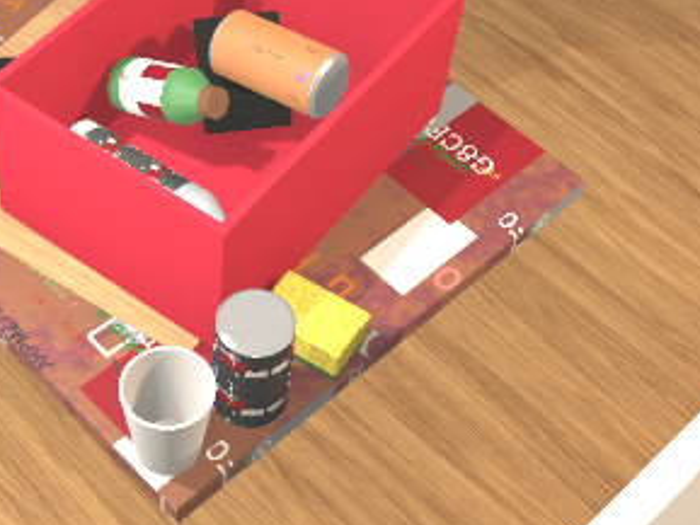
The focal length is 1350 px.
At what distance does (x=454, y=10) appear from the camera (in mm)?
1278

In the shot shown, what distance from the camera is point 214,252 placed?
109.7 cm

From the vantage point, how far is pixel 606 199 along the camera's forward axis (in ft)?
8.554

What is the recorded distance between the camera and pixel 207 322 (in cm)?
118.3

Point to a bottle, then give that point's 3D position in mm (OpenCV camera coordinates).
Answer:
(165, 90), at (-170, -159, 1241)

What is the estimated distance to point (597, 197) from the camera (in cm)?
260.8

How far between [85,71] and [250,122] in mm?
169

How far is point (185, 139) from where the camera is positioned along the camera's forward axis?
4.427ft

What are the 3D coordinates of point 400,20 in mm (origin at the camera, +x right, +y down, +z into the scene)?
(51, -242, 1344)

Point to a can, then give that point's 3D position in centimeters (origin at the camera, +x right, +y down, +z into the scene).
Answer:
(253, 356), at (-7.7, 7.4, 106.9)

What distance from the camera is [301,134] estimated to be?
4.493ft

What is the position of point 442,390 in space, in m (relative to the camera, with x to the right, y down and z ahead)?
(0.156, 0.218, 2.309)

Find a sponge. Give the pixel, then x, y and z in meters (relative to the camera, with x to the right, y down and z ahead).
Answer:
(323, 325), at (-0.024, 0.055, 1.189)

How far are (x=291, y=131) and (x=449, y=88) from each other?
0.185m

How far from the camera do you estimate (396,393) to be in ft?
7.535
